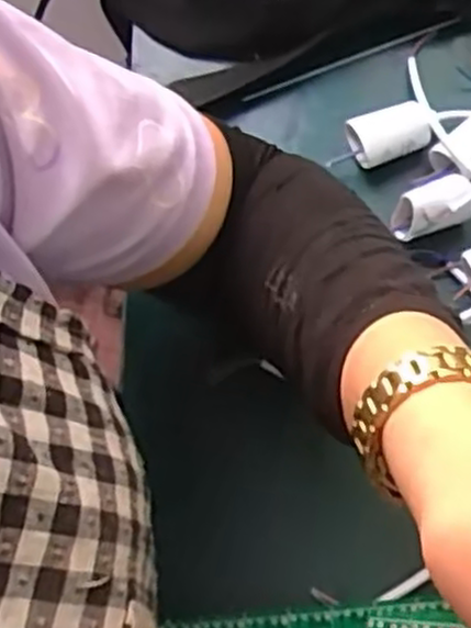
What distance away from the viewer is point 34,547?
26.3 centimetres

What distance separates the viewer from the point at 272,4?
47.7 cm

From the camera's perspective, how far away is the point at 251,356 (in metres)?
0.442

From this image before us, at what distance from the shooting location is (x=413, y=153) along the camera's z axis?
0.459 metres

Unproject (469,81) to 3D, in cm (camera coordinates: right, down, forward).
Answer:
(14.7, -14.7, 48.0)

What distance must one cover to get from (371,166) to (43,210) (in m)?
0.233

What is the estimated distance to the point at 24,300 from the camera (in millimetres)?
278

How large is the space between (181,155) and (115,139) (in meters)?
0.033

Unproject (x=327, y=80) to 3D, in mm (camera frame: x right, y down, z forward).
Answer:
(58, -148, 492)

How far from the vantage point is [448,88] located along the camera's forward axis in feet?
1.581

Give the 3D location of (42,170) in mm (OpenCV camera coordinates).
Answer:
(-63, -49, 277)

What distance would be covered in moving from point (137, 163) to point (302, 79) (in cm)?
22.8

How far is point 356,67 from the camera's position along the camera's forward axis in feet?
1.622

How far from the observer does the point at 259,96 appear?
49.3cm

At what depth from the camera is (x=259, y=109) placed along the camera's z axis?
0.492 m
